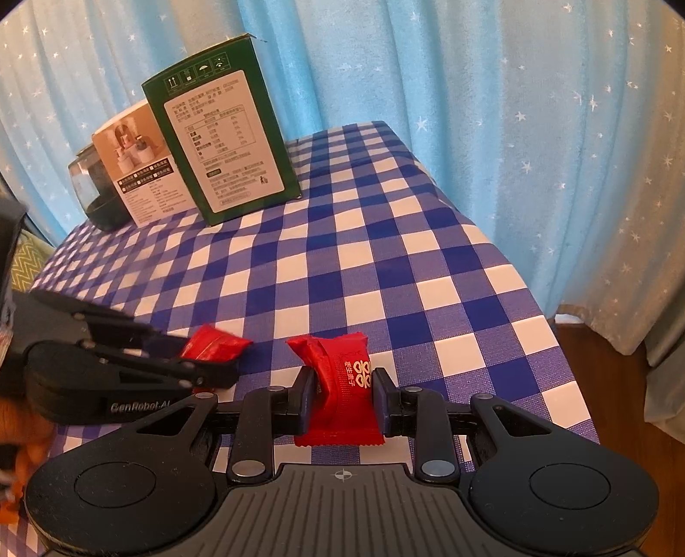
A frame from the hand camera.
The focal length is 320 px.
For this image, determine the depth of pixel [222, 413].
a. 82 mm
b. 39 mm
c. 173 mm
d. 366 mm
Answer: a
Which of pixel [393, 252] or pixel [311, 451] is the shorter distance from the camera?
a. pixel [311, 451]
b. pixel [393, 252]
Answer: a
Next, the distance between pixel [311, 451] and pixel [323, 262].
a. 269 mm
b. 92 mm
c. 157 mm
Answer: c
Check which of pixel [565, 304] and pixel [392, 453] is farther from the camera.
a. pixel [392, 453]
b. pixel [565, 304]
Answer: b
Which lies at a shorter distance from the camera: pixel [323, 262] or pixel [525, 267]?
a. pixel [525, 267]
b. pixel [323, 262]
Answer: b
